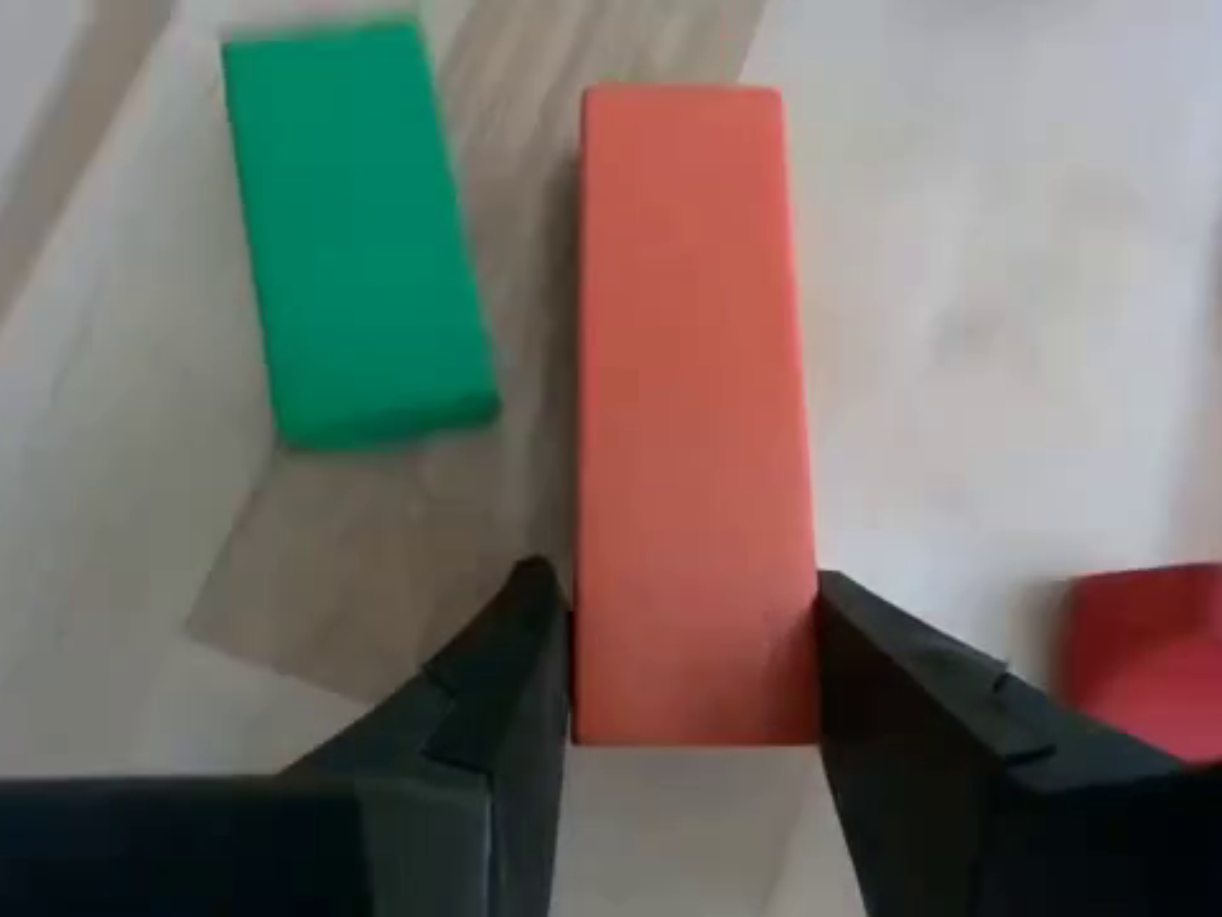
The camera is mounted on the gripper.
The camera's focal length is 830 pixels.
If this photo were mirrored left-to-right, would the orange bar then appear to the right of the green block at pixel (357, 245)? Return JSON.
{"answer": "no"}
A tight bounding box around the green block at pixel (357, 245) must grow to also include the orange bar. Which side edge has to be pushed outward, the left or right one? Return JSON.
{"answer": "right"}
